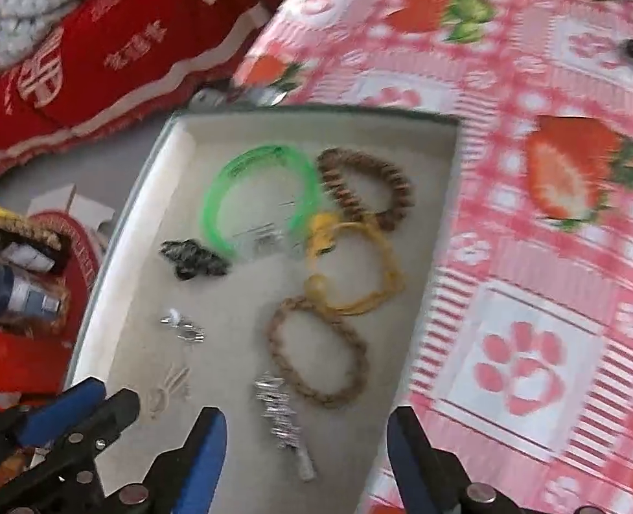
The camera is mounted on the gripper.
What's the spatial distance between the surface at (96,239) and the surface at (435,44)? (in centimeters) 63.2 centimeters
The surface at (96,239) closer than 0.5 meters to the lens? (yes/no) No
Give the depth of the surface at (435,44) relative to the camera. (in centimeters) 25.8 centimeters
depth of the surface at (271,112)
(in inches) 9.6 inches
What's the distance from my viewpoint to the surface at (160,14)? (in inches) 32.0 inches
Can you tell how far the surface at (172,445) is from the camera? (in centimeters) 21.4 centimeters
